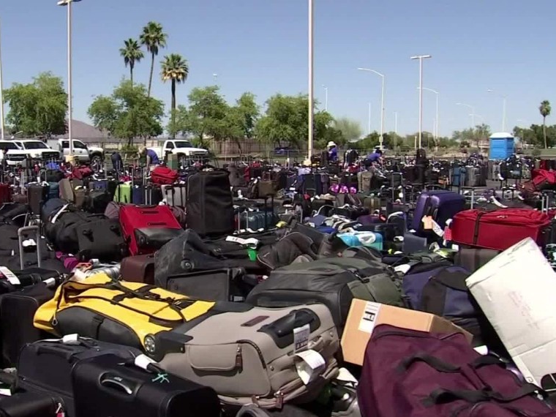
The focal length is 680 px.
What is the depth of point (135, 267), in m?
5.74
